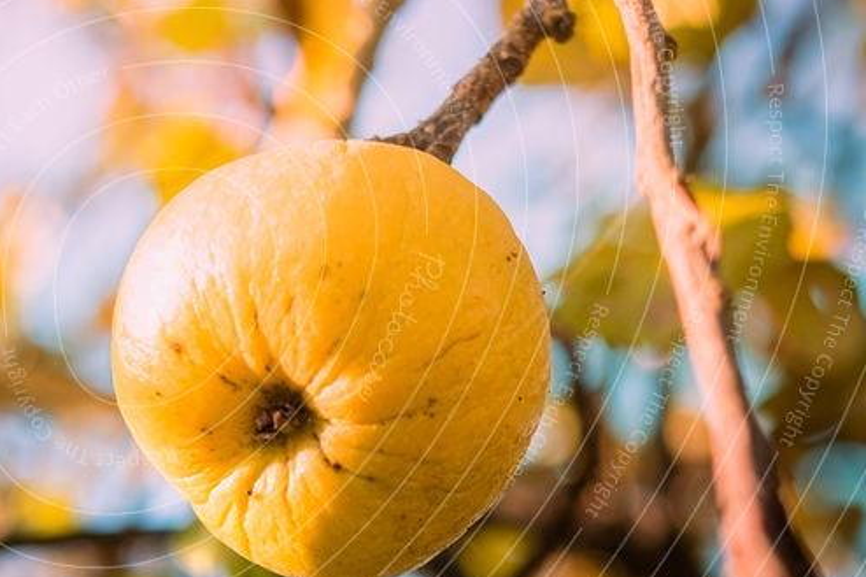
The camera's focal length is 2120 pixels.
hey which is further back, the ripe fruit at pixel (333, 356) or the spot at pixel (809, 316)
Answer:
The spot at pixel (809, 316) is the more distant one.
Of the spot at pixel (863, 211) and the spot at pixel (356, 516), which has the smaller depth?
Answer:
Pretty sure it's the spot at pixel (356, 516).
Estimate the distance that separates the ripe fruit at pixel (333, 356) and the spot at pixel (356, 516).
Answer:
About 2.6 cm, straight-line.
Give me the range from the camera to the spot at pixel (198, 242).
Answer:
Somewhere near 33.7 cm.
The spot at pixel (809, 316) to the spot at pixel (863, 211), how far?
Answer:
I'd say 2.6 cm.
